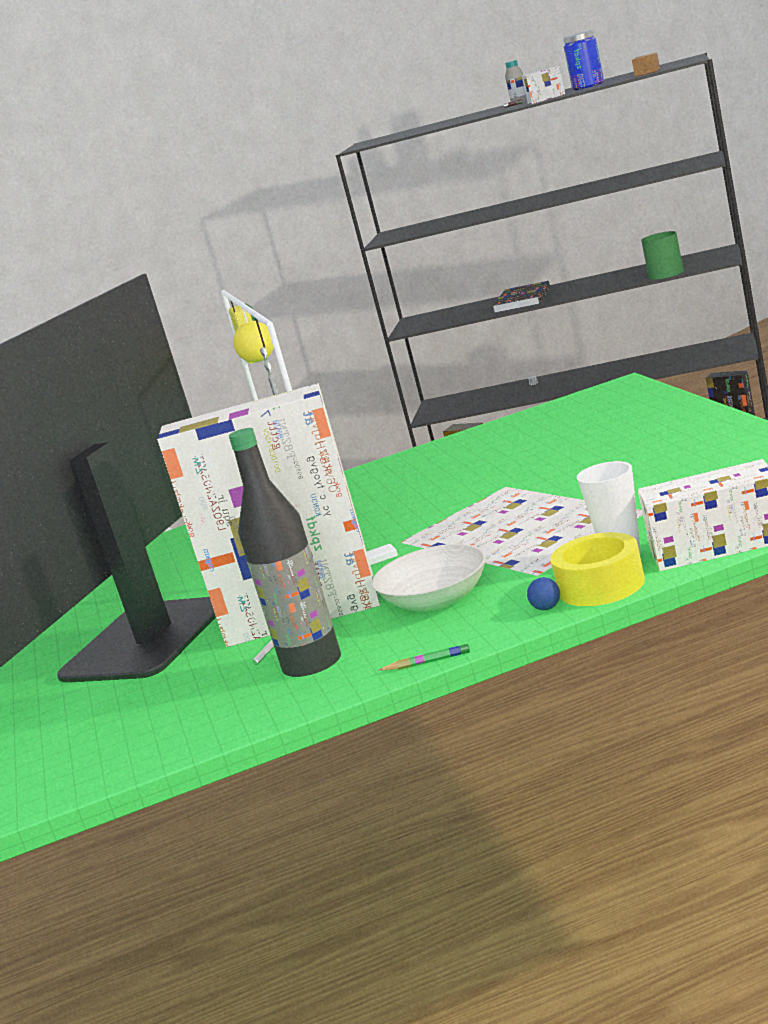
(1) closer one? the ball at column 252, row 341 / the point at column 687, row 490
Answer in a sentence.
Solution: Weighing the ball at column 252, row 341 against the point at column 687, row 490 for camera distance, the nearer is the point at column 687, row 490.
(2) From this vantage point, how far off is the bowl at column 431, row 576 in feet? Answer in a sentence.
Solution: The camera sees the bowl at column 431, row 576 at a depth of 5.8 ft.
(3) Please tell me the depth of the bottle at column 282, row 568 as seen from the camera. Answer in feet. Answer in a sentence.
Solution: The bottle at column 282, row 568 sits 5.1 ft from the camera.
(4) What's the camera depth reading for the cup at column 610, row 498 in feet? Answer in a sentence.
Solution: As far as I can tell, the cup at column 610, row 498 is 5.4 ft from the camera.
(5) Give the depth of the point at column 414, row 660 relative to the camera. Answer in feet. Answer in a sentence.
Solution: From the viewpoint of this photo, the point at column 414, row 660 is 5.1 ft away.
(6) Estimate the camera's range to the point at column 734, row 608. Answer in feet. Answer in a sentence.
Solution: The distance from the camera to the point at column 734, row 608 is 10.1 ft.
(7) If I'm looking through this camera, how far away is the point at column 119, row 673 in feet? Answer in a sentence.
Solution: In this image, the depth of the point at column 119, row 673 is roughly 5.7 ft.
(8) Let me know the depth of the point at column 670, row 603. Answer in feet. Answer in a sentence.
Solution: The distance from the camera to the point at column 670, row 603 is 5.2 ft.
